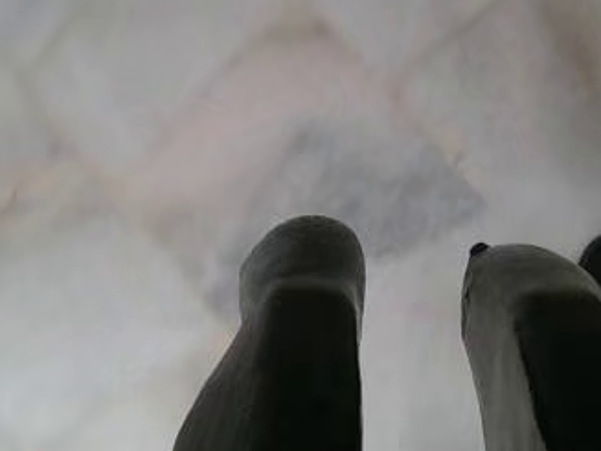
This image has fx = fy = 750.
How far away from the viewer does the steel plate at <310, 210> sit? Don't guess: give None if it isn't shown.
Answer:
None
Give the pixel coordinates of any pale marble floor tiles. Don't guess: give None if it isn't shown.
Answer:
<122, 19>
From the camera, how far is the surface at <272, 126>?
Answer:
That's 687 mm.
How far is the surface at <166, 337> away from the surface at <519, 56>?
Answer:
It's about 417 mm.
